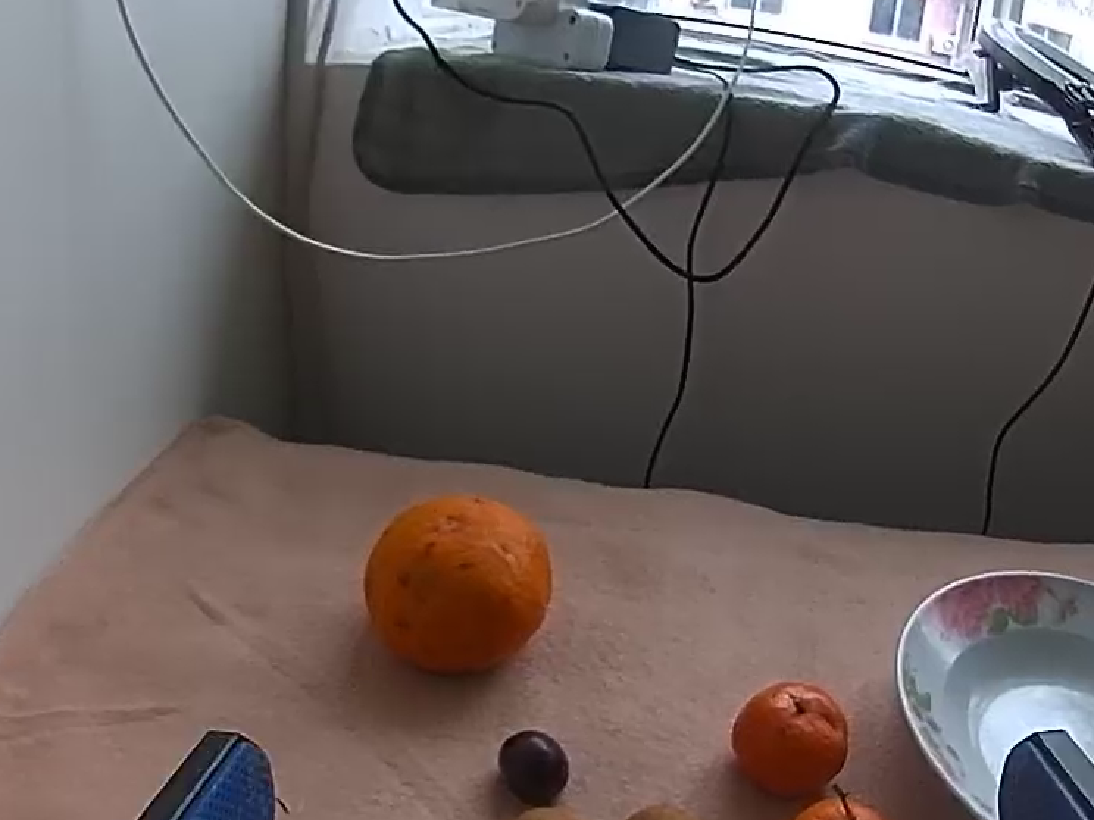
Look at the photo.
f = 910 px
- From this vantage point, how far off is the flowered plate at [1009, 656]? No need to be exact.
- roughly 37 centimeters
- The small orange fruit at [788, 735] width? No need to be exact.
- roughly 4 centimeters
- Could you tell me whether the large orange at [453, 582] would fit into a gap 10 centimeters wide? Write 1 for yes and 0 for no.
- 1
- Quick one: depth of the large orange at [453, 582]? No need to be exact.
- roughly 32 centimeters
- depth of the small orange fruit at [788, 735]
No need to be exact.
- roughly 30 centimeters
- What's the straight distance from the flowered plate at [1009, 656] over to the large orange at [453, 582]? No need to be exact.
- roughly 24 centimeters
